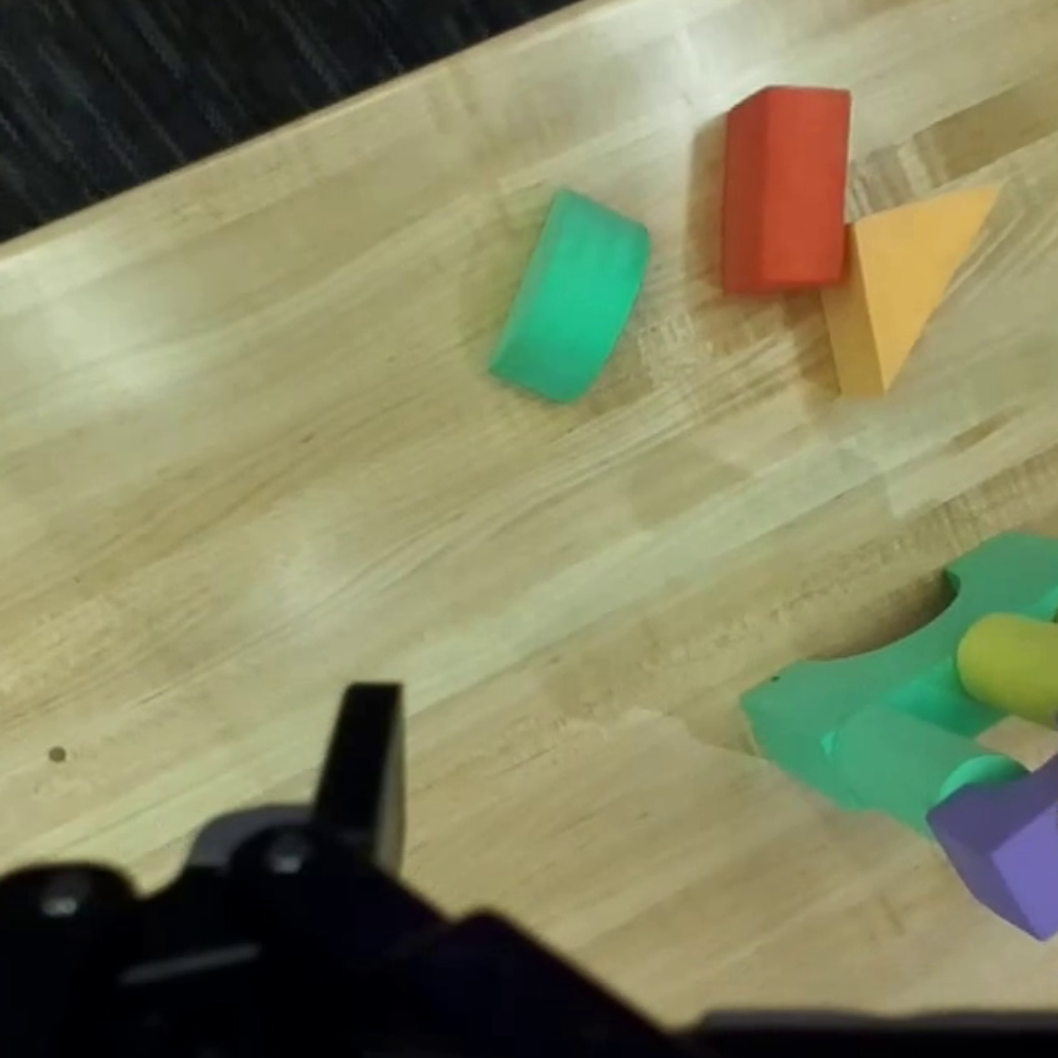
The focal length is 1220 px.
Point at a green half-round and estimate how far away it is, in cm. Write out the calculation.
Pixel: (572, 301)
Endpoints: (537, 396), (609, 210)
Apparent size = √((609 − 537)² + (396 − 210)²) = 199 px
True size ≈ 7.7 cm
Distance from the camera = focal length × true size ÷ apparent size = 1220 × 7.7 ÷ 199 = 47.2 cm
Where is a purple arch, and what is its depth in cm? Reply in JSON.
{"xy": [1023, 839], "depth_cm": 37.1}
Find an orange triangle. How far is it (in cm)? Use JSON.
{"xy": [901, 283], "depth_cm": 49.8}
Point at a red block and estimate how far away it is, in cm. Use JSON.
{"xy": [788, 191], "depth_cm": 47.9}
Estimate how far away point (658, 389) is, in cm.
51.9
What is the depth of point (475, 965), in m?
0.091
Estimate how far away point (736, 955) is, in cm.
57.1
